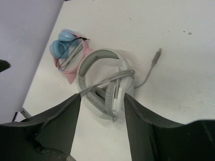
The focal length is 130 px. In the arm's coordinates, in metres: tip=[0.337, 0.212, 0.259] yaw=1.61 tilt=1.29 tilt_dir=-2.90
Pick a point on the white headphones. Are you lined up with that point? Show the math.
White headphones: pixel (111, 78)
Spot straight below the gripper: (157, 115)
Gap right in the image ≈ -0.076 m
Gap up in the image ≈ 0.083 m
Image right, in the arm's axes = (cos(yaw), sin(yaw)) = (cos(1.61), sin(1.61)) = (-0.039, 0.999)
Image up, in the arm's axes = (-sin(yaw), cos(yaw)) = (-0.999, -0.039)
Move = gap right × image right + gap up × image up = -0.076 × (-0.039, 0.999) + 0.083 × (-0.999, -0.039) = (-0.080, -0.079) m
New position = tip + move = (0.337, 0.212) + (-0.080, -0.079) = (0.257, 0.133) m
Length of the move = √((-0.080)² + (-0.079)²) = 0.112 m
Lined up (within 0.02 m)? 0.112 ≥ 0.02, so no
